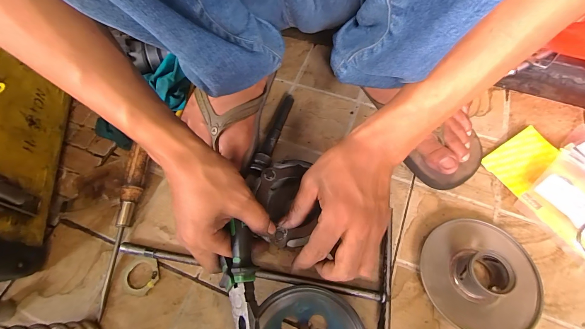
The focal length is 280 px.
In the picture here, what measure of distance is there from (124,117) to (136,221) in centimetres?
16.6

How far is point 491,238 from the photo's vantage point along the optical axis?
31.4 centimetres

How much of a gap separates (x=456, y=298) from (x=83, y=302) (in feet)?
1.313

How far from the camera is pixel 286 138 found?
391mm

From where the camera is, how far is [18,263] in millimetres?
299

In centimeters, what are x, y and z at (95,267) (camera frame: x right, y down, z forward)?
(-22.7, 11.9, 32.6)

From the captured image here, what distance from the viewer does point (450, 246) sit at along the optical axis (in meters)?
0.317

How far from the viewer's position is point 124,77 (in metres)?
0.239

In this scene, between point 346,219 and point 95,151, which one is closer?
point 346,219

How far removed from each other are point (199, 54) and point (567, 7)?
0.272 meters

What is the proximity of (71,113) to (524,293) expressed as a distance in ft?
2.029

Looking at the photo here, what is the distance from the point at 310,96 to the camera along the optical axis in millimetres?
425

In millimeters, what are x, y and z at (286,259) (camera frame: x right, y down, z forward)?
(-6, 108, 321)

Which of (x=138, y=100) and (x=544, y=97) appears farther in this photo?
(x=544, y=97)

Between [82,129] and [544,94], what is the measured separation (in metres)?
0.680

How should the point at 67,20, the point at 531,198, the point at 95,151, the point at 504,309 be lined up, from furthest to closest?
1. the point at 95,151
2. the point at 531,198
3. the point at 504,309
4. the point at 67,20

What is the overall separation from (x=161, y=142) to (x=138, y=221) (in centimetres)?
15.9

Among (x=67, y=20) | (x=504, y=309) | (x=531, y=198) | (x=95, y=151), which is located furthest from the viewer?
(x=95, y=151)

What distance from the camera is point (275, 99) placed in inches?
16.92

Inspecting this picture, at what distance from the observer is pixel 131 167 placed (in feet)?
1.155

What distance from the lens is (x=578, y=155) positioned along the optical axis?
0.322 metres

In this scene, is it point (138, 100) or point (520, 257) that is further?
point (520, 257)

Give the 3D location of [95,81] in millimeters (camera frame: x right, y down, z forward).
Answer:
(-155, -66, 222)
